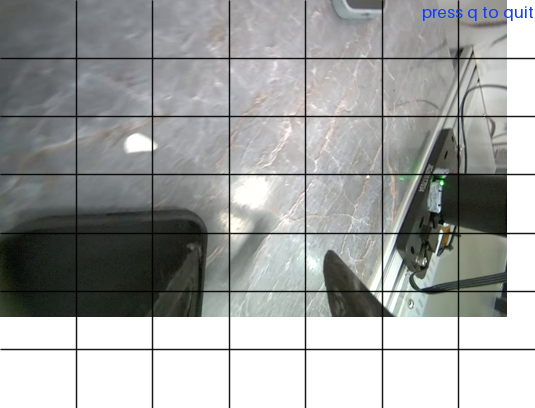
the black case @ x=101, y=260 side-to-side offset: Left: 6.8cm.
